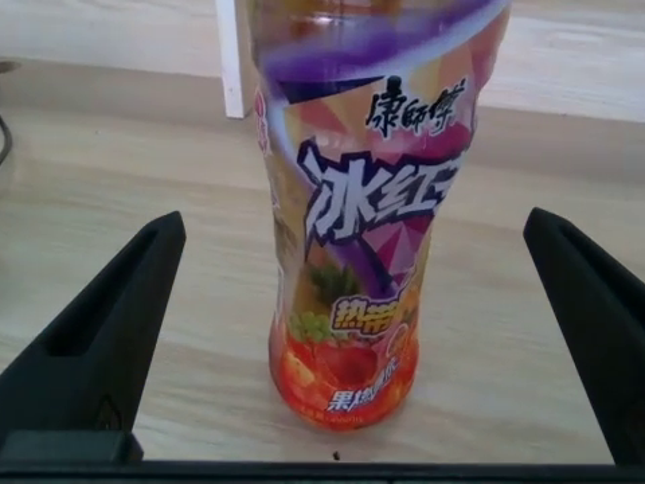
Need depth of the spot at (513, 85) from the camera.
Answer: 17 inches.
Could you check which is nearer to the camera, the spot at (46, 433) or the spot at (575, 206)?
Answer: The spot at (46, 433).
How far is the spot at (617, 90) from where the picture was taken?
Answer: 17 inches.
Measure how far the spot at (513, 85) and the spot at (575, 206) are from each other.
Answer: 7 inches.
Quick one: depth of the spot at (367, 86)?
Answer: 3 inches.
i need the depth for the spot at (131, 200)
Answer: 13 inches.
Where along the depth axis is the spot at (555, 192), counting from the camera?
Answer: 13 inches.
